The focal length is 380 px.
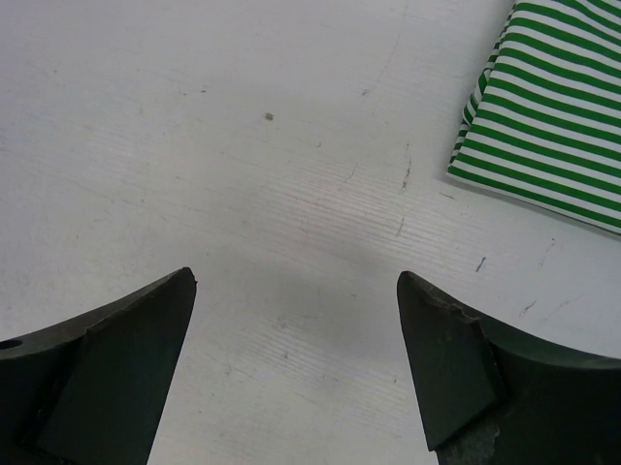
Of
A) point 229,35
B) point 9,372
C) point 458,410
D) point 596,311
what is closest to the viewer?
point 9,372

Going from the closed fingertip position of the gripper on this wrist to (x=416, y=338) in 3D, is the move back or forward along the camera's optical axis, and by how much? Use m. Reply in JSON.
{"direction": "back", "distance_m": 0.025}

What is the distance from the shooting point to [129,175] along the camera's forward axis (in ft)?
0.977

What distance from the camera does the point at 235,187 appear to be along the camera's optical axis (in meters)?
0.289

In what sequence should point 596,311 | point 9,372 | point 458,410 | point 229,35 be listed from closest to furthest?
point 9,372 → point 458,410 → point 596,311 → point 229,35

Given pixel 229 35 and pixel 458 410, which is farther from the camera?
pixel 229 35

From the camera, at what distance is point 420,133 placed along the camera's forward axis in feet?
0.903

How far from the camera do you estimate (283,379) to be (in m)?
0.286

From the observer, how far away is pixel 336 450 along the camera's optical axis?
28.2 centimetres

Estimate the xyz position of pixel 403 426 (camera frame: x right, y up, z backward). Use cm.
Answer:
(6.8, -13.8, -27.7)

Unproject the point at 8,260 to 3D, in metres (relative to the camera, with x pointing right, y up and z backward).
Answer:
(-0.249, -0.018, -0.308)

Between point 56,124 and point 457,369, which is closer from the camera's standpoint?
point 457,369

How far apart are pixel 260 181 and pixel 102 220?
0.132 metres

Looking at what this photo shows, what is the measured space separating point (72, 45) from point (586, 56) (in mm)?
373

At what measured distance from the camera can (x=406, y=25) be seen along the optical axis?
0.907ft

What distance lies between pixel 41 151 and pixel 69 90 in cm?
5.5

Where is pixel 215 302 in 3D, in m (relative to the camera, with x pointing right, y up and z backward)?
(-0.073, -0.049, -0.291)

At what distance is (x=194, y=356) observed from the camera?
0.961ft

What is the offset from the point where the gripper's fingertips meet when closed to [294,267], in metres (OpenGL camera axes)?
(-0.006, -0.006, -0.136)

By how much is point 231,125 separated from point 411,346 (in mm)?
223

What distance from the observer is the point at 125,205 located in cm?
29.8

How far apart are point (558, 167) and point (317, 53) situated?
0.183m

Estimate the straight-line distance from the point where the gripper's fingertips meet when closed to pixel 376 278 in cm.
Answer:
14.1

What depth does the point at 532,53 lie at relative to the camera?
23.3 centimetres

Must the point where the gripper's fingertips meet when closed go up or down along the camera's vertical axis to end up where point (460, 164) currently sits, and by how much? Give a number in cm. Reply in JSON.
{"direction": "up", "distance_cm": 6.5}

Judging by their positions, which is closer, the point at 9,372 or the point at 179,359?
the point at 9,372
